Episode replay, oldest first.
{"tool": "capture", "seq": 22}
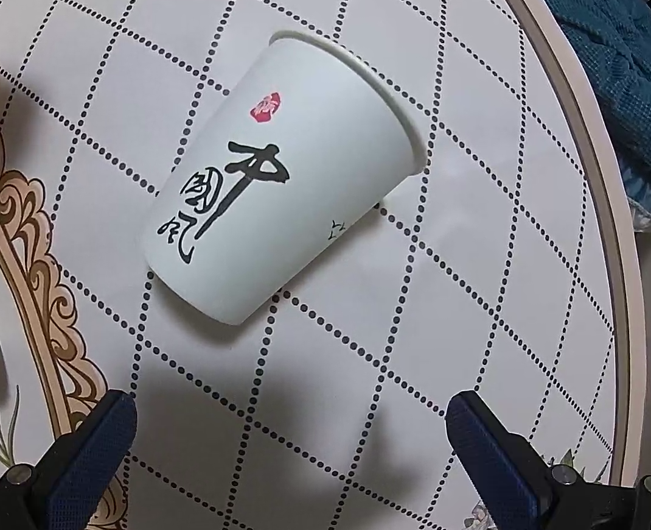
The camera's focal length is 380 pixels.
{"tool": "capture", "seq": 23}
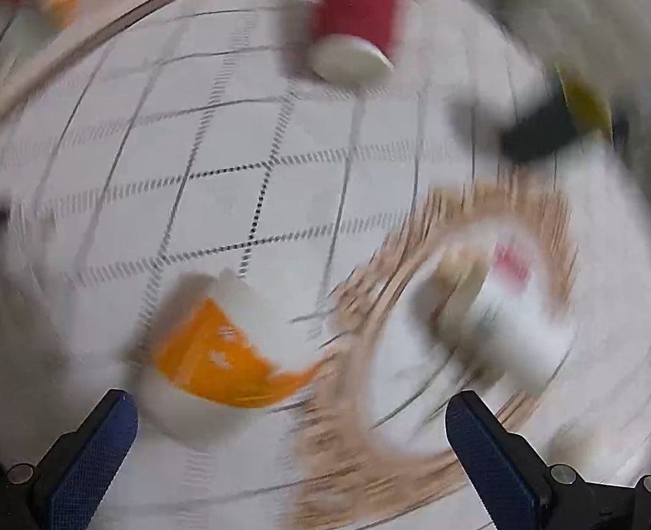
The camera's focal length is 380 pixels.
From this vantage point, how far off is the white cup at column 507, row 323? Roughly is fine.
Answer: 24 centimeters
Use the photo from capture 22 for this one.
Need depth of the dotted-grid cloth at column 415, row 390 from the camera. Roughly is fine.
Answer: 18 centimeters
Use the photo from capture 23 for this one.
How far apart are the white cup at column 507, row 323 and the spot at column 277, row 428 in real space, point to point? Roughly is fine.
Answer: 18 centimeters
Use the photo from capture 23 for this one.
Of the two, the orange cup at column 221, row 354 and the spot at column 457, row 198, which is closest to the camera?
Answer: the orange cup at column 221, row 354
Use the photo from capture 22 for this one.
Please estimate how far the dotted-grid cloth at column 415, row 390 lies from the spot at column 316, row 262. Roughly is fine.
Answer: 8 centimeters
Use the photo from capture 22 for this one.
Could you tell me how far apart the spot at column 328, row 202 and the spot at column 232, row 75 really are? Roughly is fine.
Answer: 10 centimeters
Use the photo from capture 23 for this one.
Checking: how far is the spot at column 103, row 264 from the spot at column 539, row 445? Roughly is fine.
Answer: 42 centimeters
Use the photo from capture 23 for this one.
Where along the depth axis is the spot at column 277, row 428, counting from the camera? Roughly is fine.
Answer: 24 centimeters
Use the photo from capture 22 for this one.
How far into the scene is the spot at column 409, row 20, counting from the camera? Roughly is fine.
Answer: 18 centimeters
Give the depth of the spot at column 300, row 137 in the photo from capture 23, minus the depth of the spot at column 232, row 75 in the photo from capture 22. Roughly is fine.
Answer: 12 centimeters
